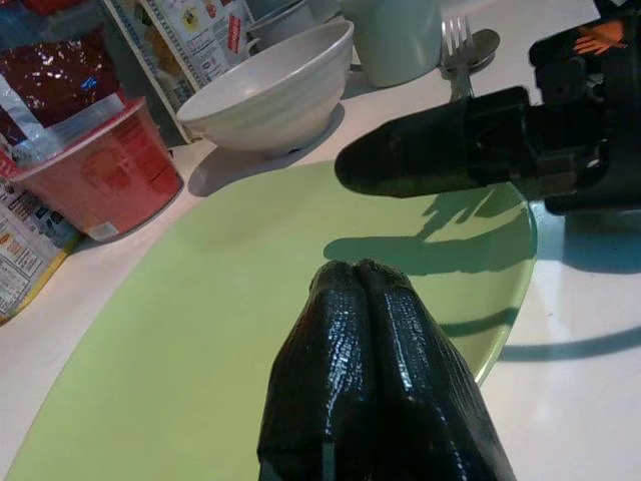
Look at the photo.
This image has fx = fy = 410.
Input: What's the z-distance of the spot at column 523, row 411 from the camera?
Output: 4.6 inches
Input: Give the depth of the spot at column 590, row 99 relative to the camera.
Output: 4.7 inches
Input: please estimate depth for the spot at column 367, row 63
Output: 14.2 inches
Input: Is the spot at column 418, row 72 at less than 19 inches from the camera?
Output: yes
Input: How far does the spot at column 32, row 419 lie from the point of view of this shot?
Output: 8.4 inches
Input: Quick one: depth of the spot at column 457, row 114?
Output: 5.1 inches
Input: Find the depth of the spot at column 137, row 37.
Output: 17.1 inches
